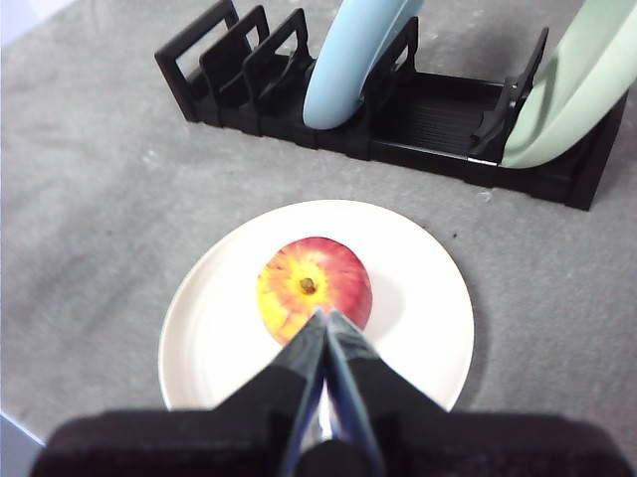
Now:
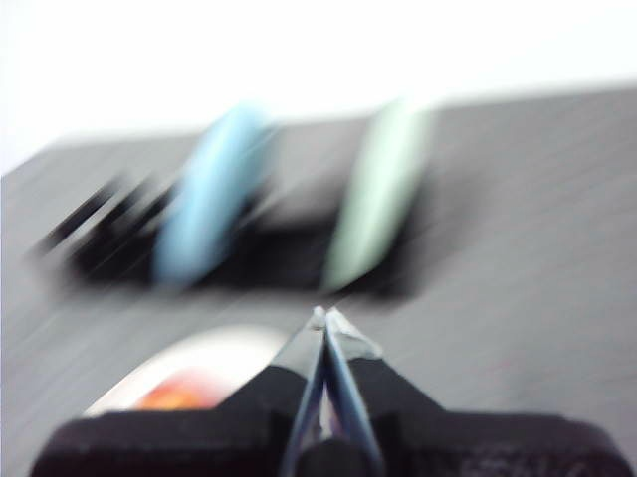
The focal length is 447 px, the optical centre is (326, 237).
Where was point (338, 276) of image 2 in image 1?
[509, 162]
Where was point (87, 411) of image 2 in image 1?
[196, 252]
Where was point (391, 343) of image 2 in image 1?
[553, 256]
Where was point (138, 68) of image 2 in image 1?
out of view
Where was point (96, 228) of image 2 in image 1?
[214, 49]
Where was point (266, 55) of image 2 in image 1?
out of view
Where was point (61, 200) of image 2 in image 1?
[173, 13]
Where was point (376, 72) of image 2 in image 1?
out of view
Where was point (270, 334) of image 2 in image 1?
[398, 212]
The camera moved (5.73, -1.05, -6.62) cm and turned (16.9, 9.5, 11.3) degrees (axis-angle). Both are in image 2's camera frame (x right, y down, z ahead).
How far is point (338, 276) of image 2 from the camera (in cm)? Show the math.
Match in image 1: (509, 162)
Lens distortion: small
With the camera's turn undone = (509, 162) rotated by (-16.9, -9.5, -11.3) degrees = (421, 269)
Parallax in x = 421 - 338 = 83 px
Pixels from centre = 421 - 326 = 95 px
Depth = (focal length * move right - pixels from centre * move ahead) / parallax = (447 * 5.73 - 95 * (-6.62)) / 83 = (2561.31 - (-628.9)) / 83 = 3190.21 / 83 = 38.4 cm
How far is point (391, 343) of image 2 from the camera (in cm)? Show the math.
Match in image 1: (553, 256)
Lens distortion: small
With the camera's turn undone = (553, 256) rotated by (-16.9, -9.5, -11.3) degrees = (486, 349)
Parallax in x = 486 - 391 = 95 px
Pixels from centre = 486 - 326 = 160 px
Depth = (focal length * move right - pixels from centre * move ahead) / parallax = (447 * 5.73 - 160 * (-6.62)) / 95 = (2561.31 - (-1059.2)) / 95 = 3620.51 / 95 = 38.1 cm
